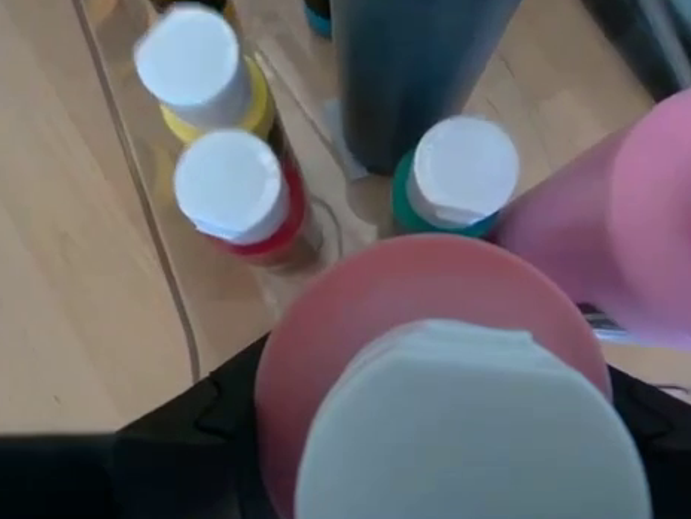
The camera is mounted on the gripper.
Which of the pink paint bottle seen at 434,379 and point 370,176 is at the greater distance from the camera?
Point 370,176 is further away.
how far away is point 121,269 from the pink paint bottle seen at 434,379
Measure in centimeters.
Looks like 20.6 cm.
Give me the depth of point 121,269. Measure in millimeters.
I'd estimate 223 mm.
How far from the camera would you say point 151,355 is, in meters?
Estimated at 0.219 m.
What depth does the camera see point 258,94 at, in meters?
About 0.146 m.
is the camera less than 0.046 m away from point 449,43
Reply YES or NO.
NO
